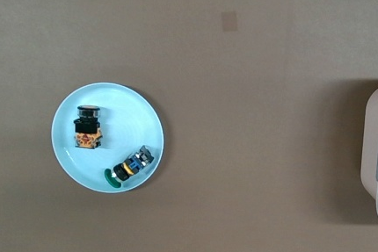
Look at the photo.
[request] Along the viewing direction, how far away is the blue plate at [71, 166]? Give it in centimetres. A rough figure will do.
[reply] 58 cm
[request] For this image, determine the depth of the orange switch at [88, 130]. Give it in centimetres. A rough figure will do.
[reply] 55 cm
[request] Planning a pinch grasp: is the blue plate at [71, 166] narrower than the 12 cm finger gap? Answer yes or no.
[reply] No
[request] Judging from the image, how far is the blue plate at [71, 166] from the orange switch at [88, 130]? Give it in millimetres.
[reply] 80 mm
